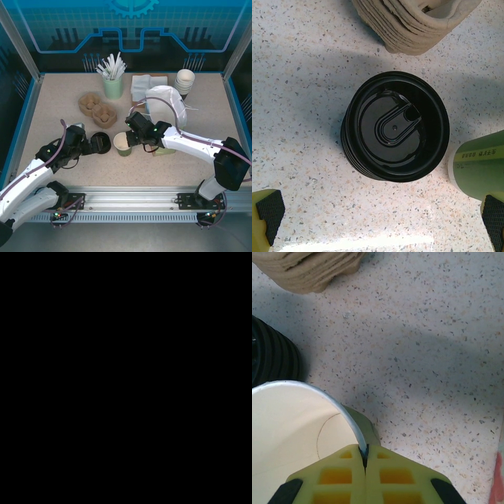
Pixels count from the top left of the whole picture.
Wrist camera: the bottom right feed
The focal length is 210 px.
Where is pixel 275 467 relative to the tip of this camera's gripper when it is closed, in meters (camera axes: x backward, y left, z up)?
(-0.042, 0.065, -0.026)

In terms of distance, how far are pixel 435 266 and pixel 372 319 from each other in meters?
0.082

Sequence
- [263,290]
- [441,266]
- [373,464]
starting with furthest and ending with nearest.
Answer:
[263,290], [441,266], [373,464]

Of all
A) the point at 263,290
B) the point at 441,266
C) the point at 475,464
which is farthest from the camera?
the point at 263,290

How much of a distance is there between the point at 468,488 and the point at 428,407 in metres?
0.080

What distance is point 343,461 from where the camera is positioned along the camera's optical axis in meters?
0.073

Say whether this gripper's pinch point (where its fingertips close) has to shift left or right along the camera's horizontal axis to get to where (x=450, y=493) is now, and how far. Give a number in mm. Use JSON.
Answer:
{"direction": "right", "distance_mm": 25}

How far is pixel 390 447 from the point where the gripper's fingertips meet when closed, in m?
0.115

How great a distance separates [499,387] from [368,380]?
4.78 inches

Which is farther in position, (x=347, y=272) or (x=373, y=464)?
(x=347, y=272)

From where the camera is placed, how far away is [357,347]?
21.7cm

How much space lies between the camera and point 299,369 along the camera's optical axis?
204mm

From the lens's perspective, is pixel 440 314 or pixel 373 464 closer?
pixel 373 464

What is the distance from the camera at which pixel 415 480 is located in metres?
0.064

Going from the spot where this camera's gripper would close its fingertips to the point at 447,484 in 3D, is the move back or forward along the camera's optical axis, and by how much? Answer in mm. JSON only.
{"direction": "back", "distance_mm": 32}

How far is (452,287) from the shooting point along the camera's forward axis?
0.684ft

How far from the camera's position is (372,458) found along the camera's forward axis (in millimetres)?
76

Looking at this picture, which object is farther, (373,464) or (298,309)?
(298,309)

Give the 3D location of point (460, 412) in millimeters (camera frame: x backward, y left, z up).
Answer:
(-196, -76, -31)

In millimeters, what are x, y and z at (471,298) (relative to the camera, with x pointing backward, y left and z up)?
(-205, -90, 76)

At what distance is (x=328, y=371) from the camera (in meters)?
0.219

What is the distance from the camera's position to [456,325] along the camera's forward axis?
204 millimetres

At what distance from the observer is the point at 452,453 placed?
7.60 inches

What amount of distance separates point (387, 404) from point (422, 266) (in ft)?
0.478

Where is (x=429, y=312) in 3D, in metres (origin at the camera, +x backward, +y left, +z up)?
(-0.209, -0.051, 0.066)

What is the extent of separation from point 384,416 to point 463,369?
0.087 m

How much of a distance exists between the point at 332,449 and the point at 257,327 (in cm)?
12.2
